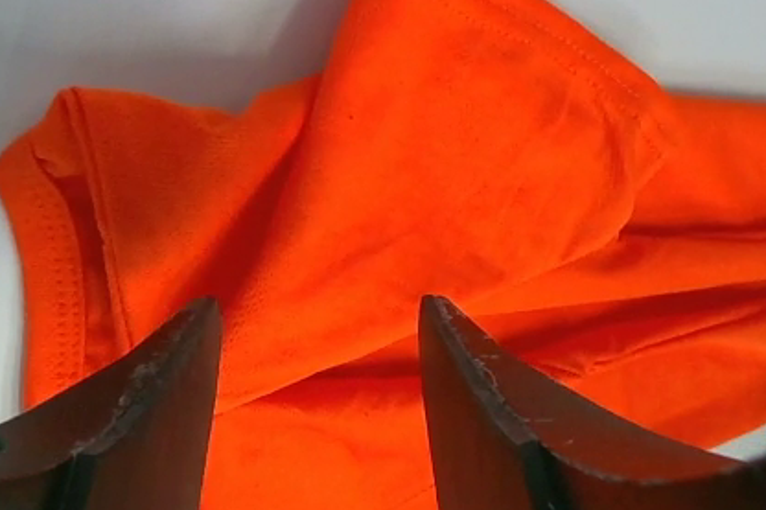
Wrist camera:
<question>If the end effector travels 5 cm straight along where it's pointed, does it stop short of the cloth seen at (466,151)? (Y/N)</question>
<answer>Y</answer>
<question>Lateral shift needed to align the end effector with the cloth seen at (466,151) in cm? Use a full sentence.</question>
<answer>The lateral offset of the cloth seen at (466,151) from the gripper fingertips is 4.5 cm right.</answer>
